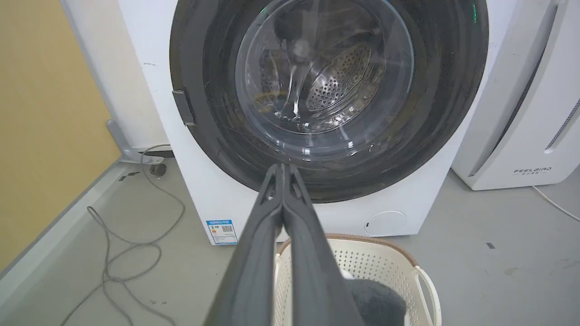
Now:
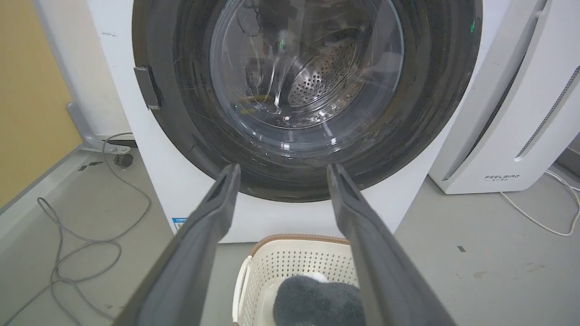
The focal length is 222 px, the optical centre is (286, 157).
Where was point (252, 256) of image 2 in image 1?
[280, 254]
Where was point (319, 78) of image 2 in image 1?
[335, 82]
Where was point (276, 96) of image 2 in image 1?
[295, 102]
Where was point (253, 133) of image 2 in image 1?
[277, 141]
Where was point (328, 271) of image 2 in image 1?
[353, 269]
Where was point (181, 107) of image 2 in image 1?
[212, 122]
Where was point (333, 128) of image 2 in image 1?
[349, 132]
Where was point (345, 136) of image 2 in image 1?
[362, 139]
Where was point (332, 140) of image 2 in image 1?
[349, 144]
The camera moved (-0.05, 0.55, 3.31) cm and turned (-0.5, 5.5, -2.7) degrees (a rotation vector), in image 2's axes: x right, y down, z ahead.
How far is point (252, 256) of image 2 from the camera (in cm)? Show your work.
Match in image 1: (280, 254)
Lens distortion: small
Corrected for the turn = (280, 254) rotated by (0.5, -5.5, 2.7) degrees = (254, 252)
Shift in y = 252 - 256 = -4 px, too small to triangulate
Estimated depth ~ 44.7 cm
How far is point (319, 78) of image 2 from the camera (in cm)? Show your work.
Match in image 1: (335, 82)
Lens distortion: small
Corrected for the turn = (335, 82) rotated by (0.5, -5.5, 2.7) degrees = (317, 83)
Shift in y = 83 - 78 = 5 px, too small to triangulate
Estimated depth ~ 40.7 cm
